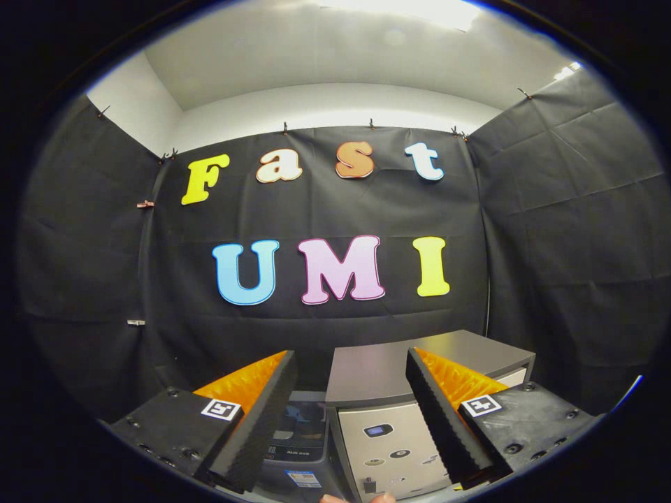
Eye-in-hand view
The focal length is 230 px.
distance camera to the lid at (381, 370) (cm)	39
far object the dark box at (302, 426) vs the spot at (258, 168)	spot at (258, 168)
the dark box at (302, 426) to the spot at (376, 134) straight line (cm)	156
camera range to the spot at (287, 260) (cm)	100
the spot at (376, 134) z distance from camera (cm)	118
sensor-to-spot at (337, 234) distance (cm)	104
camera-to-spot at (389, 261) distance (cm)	100
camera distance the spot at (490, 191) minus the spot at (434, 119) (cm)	-25
